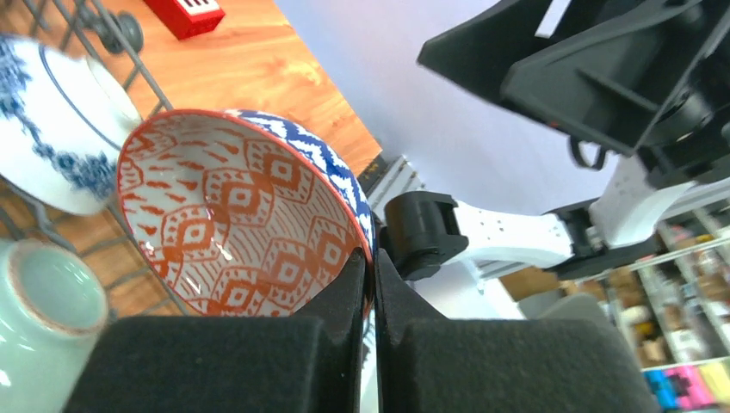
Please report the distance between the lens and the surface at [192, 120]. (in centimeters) 13.9
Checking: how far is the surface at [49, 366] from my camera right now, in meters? 0.157
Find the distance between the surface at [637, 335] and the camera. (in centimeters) 391.4
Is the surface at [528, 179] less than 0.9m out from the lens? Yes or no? Yes.
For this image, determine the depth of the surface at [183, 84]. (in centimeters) 39.5
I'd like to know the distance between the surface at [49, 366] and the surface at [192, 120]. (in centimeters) 12.4
